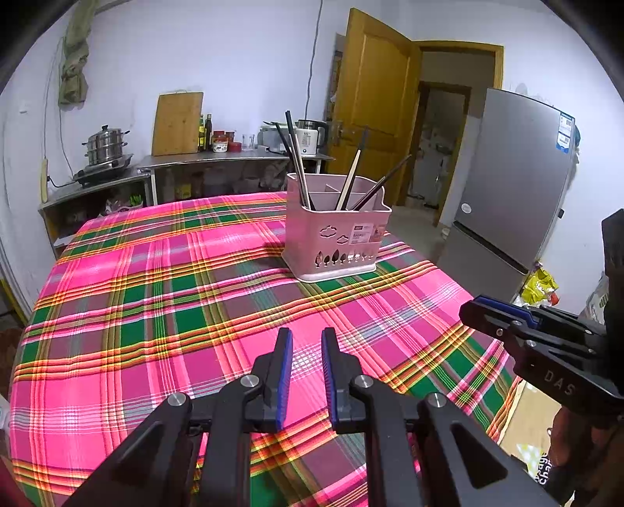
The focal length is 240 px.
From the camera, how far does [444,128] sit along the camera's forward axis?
9.027ft

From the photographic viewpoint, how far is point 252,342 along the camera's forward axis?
9.98 inches

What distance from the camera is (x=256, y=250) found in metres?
0.408

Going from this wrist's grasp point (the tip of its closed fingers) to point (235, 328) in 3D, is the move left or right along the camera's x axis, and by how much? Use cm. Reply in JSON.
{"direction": "left", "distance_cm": 8.6}

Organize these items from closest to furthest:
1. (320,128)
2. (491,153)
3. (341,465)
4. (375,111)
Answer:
(341,465) < (491,153) < (320,128) < (375,111)

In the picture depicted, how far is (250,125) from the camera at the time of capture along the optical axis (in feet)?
4.803

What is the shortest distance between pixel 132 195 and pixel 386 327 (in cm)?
134.8

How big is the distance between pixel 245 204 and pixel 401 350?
518 mm

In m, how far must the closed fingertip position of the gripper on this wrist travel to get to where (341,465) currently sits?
0.132

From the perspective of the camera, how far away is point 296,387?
8.52 inches

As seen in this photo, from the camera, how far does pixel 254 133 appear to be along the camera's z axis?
151.5 centimetres

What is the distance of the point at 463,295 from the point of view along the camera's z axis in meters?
0.380

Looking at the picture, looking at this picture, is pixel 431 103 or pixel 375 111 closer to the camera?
pixel 375 111

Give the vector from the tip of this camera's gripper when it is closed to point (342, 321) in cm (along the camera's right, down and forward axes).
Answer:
(4.2, 2.7, 16.8)

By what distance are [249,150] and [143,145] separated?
764 millimetres

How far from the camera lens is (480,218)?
3.059ft

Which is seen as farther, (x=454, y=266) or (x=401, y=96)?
(x=401, y=96)

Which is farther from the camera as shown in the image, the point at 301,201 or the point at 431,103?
the point at 431,103

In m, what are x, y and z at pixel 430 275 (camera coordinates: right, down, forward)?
(0.228, 0.006, 0.413)

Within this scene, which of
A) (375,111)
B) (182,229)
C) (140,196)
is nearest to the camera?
(182,229)

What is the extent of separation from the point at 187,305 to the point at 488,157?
4.216 feet

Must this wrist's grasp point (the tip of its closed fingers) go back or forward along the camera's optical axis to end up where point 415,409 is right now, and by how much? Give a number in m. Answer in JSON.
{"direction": "back", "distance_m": 0.067}

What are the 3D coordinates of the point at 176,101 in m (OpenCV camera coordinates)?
(-0.869, -1.114, 1.081)

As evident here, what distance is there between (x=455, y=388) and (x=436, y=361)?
45 mm

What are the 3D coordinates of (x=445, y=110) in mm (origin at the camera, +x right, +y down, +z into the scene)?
(1992, -2385, 2493)

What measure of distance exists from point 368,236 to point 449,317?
0.183 m

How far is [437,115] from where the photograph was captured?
267.7 cm
